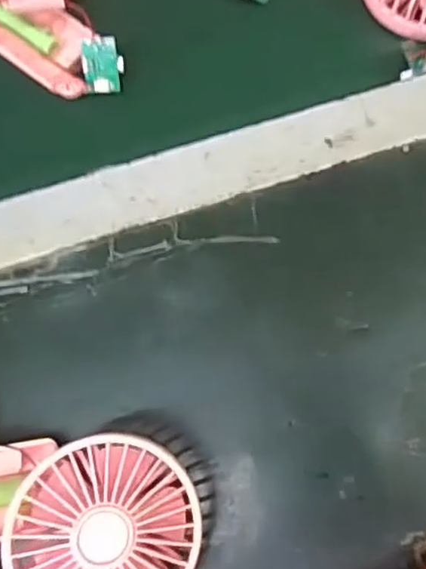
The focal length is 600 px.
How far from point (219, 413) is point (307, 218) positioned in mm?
124

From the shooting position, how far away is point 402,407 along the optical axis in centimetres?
33.1

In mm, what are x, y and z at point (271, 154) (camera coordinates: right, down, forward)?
(36, -79, 359)

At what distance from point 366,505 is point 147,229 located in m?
0.20

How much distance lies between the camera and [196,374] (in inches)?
13.93

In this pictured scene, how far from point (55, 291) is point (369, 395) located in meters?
0.19

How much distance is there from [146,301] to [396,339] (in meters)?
0.15

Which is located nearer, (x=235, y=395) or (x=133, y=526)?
(x=133, y=526)

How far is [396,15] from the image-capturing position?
35.7cm

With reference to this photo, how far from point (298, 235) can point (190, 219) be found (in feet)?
0.21

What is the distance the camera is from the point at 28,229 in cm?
37.1

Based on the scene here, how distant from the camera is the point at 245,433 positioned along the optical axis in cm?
34.3

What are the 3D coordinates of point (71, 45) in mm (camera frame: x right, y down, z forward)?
(-89, -152, 389)

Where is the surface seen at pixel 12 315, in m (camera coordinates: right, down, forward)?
(-0.114, 0.017, 0.366)

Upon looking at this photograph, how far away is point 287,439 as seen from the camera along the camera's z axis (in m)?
0.34

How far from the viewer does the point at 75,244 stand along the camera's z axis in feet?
1.20

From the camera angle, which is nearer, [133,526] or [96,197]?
[133,526]

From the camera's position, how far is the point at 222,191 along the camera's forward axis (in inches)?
14.23

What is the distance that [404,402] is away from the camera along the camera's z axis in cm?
33.1

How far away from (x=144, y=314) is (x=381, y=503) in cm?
16.9
